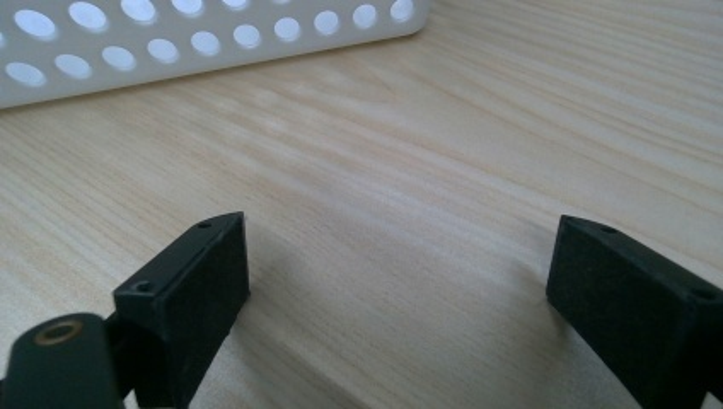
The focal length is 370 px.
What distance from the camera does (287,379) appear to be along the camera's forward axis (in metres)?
0.092

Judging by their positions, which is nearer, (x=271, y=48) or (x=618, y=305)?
(x=618, y=305)

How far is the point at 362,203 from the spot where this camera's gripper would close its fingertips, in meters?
0.011

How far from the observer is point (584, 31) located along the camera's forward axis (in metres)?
0.155

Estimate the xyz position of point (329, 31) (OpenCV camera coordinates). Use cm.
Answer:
(-1.2, -6.6, 14.1)

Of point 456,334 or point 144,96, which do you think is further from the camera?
point 144,96

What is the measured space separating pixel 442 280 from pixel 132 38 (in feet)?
0.416

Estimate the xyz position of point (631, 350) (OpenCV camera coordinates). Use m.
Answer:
(0.048, 0.026, 0.065)

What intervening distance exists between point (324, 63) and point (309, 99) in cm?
2.0

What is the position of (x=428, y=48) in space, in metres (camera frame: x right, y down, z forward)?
(0.028, -0.063, 0.150)

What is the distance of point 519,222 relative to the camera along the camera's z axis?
0.369 ft

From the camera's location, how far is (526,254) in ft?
0.353

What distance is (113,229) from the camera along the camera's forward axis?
4.39 inches

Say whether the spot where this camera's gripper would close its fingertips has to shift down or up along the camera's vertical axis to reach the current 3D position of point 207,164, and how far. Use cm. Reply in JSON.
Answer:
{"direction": "up", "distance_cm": 2.0}

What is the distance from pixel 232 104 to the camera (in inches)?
5.31

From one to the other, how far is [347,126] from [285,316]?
0.219 feet

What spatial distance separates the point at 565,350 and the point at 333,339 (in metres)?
0.060

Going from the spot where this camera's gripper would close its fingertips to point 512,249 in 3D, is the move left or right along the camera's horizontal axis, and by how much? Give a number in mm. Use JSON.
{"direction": "right", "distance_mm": 35}

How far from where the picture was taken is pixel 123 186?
11.9 centimetres

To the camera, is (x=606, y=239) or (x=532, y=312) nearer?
(x=606, y=239)

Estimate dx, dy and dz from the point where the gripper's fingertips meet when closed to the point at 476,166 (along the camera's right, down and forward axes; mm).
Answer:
(29, -19, 10)

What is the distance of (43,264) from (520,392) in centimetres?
13.5

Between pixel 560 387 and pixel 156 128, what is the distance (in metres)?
0.146

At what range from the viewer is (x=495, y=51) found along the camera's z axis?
14.9 cm

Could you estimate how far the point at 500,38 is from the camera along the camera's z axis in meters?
0.153

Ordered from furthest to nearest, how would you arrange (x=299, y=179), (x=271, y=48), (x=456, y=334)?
(x=271, y=48) > (x=299, y=179) > (x=456, y=334)

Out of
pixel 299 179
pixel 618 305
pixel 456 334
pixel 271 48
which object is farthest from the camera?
pixel 271 48
